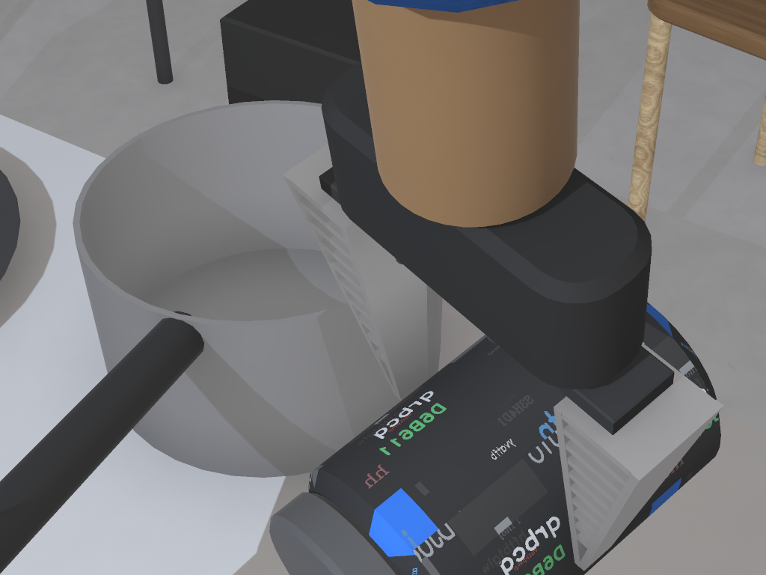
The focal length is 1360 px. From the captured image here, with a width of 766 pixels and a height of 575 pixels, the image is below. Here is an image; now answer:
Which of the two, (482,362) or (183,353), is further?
(183,353)

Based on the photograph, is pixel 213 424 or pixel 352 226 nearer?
pixel 352 226

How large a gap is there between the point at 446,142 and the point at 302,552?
0.164 meters

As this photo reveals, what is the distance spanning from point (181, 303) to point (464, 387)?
1.073ft

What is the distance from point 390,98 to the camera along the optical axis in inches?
10.67

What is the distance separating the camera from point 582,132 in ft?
7.545

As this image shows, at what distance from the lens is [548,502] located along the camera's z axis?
389 mm

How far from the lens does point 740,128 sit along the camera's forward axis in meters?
2.300

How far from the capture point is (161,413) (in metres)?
0.610

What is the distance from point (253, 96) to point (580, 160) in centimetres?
68.5

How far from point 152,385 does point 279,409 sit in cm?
7.7

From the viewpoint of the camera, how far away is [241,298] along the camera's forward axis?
70.8 centimetres

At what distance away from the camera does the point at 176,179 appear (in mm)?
691

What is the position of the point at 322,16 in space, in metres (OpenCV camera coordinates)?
(-0.076, -0.342, 1.713)

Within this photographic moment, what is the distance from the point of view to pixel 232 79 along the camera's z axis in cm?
176.9

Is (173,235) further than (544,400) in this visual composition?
Yes

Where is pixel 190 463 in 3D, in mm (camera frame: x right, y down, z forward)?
(-88, 81, 624)
